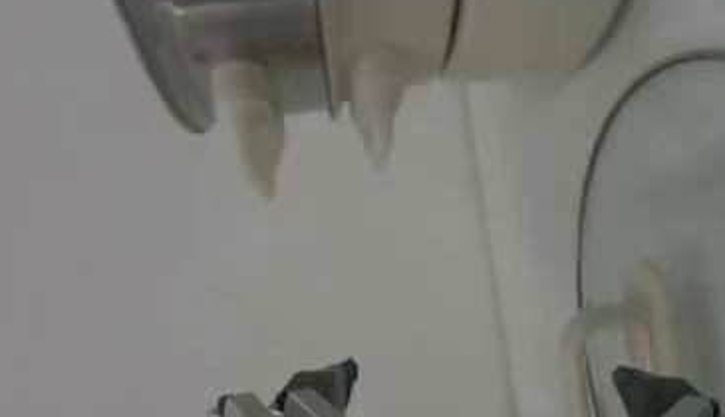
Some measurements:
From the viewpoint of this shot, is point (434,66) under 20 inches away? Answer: Yep.
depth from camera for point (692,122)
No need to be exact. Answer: 11 inches.
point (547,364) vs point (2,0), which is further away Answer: Point (2,0).
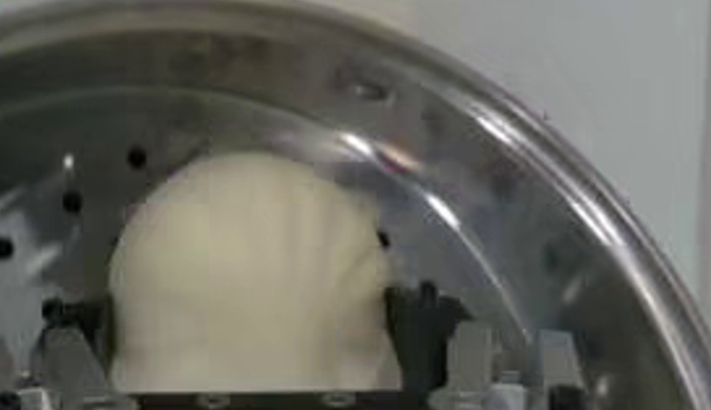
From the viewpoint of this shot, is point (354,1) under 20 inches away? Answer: Yep.
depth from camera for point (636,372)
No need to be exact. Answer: 11 inches.
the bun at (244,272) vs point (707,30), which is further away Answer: Point (707,30).
